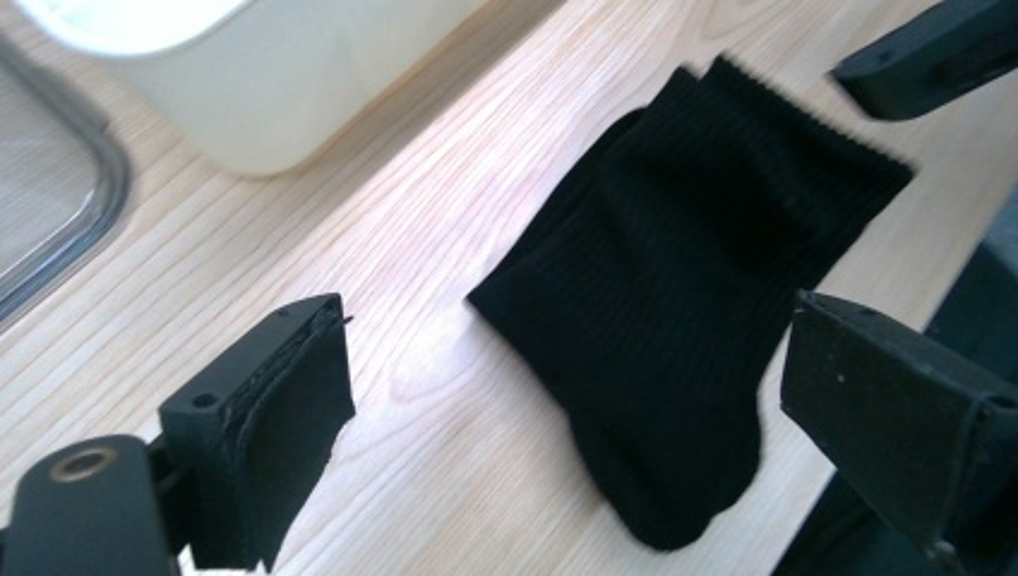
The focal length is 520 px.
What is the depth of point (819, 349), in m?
0.084
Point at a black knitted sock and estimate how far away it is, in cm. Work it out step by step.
Position in the image: (731, 193)
Opposite edges: (576, 446), (781, 98)
Size in pixels = sqrt((781 - 576)**2 + (446 - 98)**2) = 404 px
True size ~ 12.7 cm
Distance from the camera = focal length * true size / size in pixels = 520 * 12.7 / 404 = 16.3 cm
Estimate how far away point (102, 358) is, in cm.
17.6
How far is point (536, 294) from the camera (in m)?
0.159
